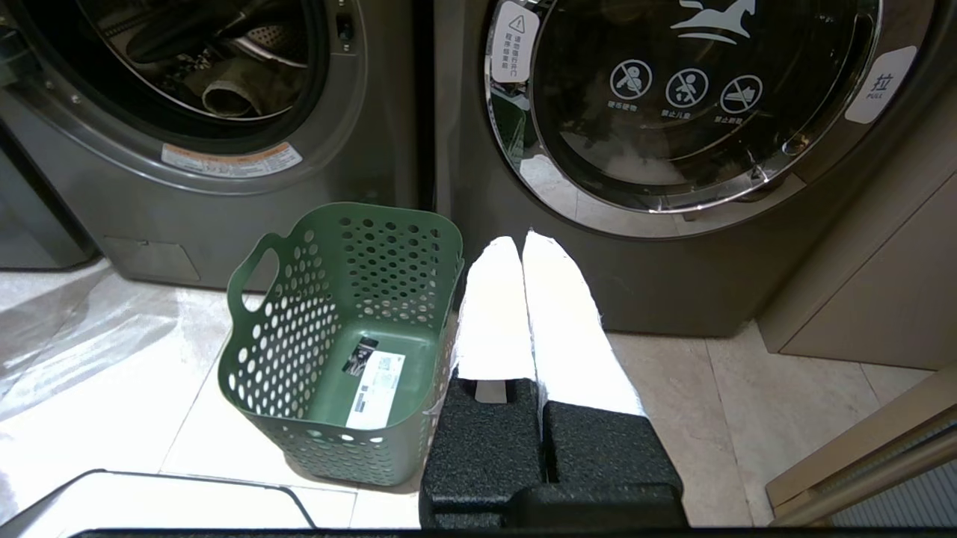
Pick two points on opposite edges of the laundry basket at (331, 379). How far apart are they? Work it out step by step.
Physical size ~ 44.3 cm
Edge pixels: (319, 477), (354, 203)
Apparent size = sqrt((354 - 319)**2 + (477 - 203)**2) = 276 px
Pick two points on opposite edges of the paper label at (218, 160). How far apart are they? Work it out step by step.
Physical size ~ 24.4 cm
Edge pixels: (163, 161), (302, 160)
Apparent size = sqrt((302 - 163)**2 + (161 - 160)**2) = 139 px
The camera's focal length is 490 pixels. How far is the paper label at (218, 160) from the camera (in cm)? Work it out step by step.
Depth = focal length * physical size / apparent size = 490 * 24.4 / 139 = 86.0 cm
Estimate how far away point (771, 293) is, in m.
0.93
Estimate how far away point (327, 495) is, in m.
0.78
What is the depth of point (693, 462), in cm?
87.3
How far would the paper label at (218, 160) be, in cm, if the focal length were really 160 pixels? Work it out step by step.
Depth = focal length * physical size / apparent size = 160 * 24.4 / 139 = 28.1 cm
